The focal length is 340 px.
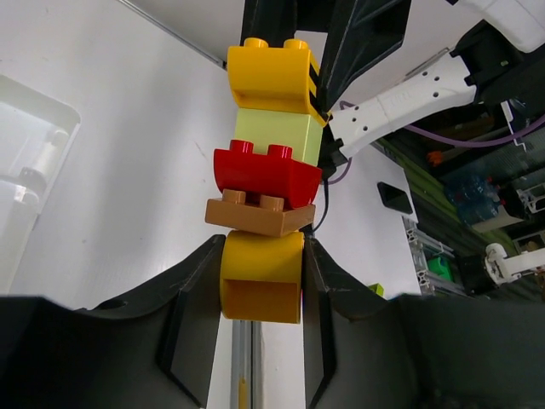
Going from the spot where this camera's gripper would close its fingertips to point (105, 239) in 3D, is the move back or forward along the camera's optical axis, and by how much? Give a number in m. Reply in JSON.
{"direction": "forward", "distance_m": 0.222}

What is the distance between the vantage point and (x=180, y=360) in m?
0.083

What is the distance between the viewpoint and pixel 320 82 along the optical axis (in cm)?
13.4

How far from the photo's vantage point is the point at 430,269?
905mm

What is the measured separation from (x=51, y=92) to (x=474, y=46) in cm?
53.6

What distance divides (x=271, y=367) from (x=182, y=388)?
390 millimetres

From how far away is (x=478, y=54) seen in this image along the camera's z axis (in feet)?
1.407

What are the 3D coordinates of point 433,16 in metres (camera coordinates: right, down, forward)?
(0.319, -0.379, 0.657)

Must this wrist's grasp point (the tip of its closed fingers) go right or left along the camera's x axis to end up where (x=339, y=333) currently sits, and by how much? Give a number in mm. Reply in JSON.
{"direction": "right", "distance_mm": 17}

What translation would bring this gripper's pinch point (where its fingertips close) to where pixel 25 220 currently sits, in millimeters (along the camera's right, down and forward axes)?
(-236, -4, 175)

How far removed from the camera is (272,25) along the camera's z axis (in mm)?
158

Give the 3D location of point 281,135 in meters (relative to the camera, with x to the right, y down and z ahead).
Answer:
(0.004, -0.029, 0.133)

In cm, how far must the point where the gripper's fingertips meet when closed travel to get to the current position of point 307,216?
2.6

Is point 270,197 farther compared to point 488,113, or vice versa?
point 488,113

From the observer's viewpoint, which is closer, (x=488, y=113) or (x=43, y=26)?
(x=43, y=26)

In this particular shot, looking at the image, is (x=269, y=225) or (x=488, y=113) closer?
(x=269, y=225)

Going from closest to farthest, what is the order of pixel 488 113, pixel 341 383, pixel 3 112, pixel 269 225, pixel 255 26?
pixel 341 383 → pixel 269 225 → pixel 255 26 → pixel 3 112 → pixel 488 113

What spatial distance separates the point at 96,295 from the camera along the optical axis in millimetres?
342

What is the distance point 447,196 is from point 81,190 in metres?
4.618

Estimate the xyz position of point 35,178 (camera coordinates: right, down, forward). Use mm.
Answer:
(-247, -30, 344)

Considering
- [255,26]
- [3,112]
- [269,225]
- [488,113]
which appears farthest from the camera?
[488,113]

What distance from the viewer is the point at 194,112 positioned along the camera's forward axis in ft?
1.824

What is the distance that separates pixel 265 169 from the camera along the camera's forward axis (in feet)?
0.396

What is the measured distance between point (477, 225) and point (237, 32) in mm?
4455

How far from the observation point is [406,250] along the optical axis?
0.865 meters

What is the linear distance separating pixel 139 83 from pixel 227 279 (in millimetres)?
463

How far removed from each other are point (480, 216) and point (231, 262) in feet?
15.434
